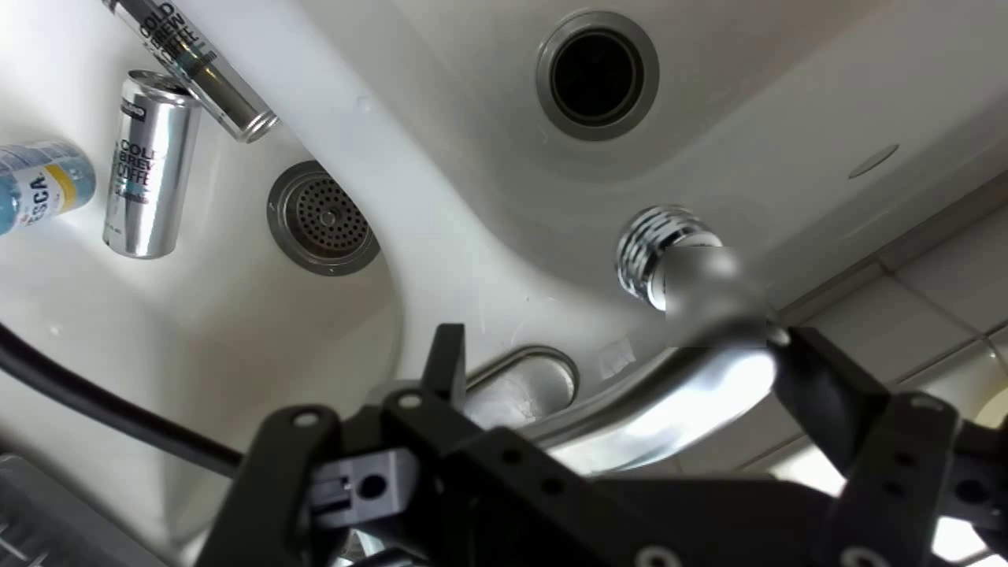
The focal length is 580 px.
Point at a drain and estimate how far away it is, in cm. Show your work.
Pixel: (320, 229)
Opposite edges: (279, 178), (353, 271)
Span in pixels = √((353 − 279)² + (271 − 178)²) = 119 px
True span ≈ 11.2 cm
Depth = focal length × true span / span in pixels = 580 × 11.2 / 119 = 54.6 cm
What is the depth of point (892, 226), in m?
0.337
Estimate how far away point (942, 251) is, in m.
0.328
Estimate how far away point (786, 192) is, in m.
0.377
